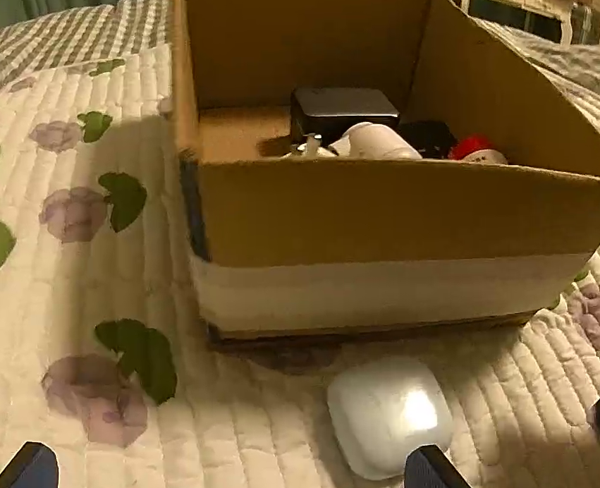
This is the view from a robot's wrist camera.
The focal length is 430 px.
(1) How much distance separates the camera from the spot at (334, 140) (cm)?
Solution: 26.8
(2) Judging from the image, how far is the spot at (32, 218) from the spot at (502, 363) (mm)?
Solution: 268
